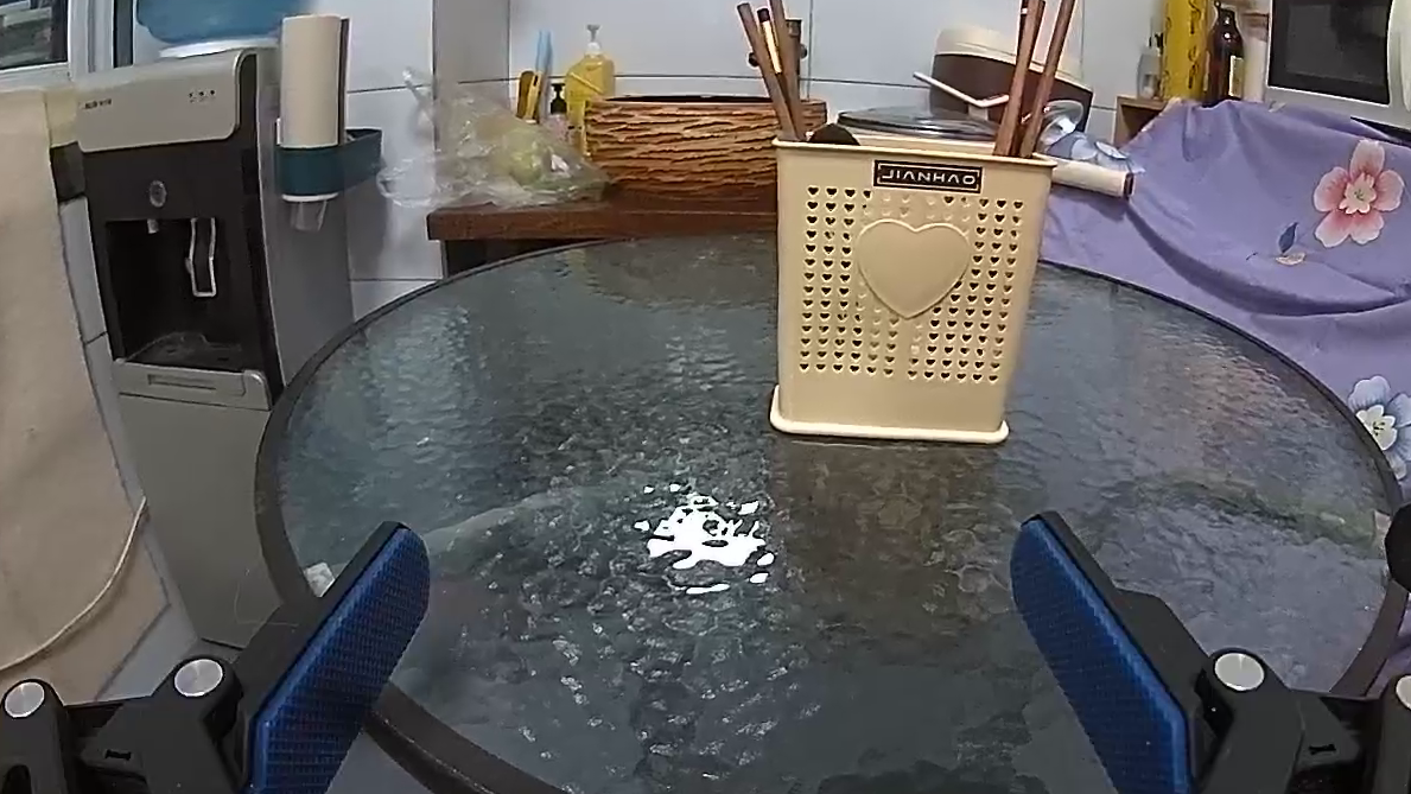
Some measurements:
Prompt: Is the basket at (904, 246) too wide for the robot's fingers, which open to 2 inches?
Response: Yes.

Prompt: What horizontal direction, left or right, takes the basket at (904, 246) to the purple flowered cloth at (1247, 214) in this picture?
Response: Right.

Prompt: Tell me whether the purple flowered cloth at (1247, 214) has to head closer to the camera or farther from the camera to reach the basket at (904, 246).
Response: Closer.

